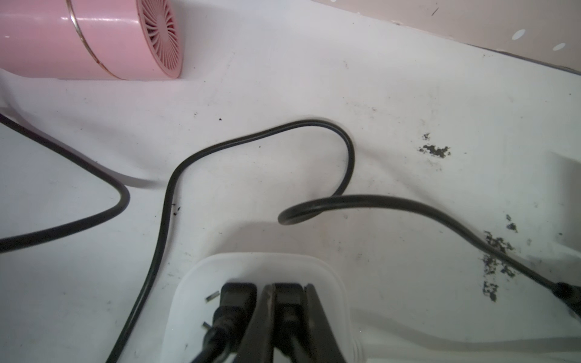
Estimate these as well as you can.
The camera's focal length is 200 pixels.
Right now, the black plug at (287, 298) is 1.0 centimetres from the gripper tips.
